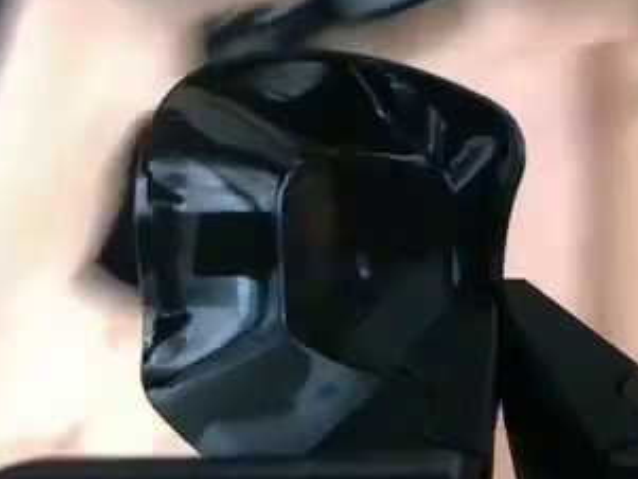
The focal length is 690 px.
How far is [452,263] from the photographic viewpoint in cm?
10.9

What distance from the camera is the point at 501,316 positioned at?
8.8cm

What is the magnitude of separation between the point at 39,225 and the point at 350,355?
0.288 meters

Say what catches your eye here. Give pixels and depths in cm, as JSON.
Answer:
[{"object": "glossy black wavy-rimmed mini plate", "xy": [310, 263], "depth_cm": 12.1}]

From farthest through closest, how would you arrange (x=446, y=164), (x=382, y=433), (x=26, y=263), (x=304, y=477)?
(x=26, y=263)
(x=446, y=164)
(x=382, y=433)
(x=304, y=477)

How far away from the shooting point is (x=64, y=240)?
0.362 metres

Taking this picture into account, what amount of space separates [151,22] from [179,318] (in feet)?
0.959

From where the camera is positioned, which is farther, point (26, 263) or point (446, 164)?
point (26, 263)

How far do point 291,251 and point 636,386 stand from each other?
0.225 feet

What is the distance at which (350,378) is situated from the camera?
0.119 meters

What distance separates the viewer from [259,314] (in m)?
0.125

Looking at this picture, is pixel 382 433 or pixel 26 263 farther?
pixel 26 263

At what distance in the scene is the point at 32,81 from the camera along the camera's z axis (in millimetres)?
393

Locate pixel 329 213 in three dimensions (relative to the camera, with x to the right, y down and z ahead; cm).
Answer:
(0.2, -0.5, 12.0)

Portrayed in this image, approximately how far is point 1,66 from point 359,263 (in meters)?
0.349

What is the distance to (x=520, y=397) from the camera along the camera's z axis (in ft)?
0.266

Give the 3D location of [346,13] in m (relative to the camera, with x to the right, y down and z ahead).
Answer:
(0.014, -0.111, 0.335)

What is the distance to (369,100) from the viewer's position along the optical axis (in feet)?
0.383
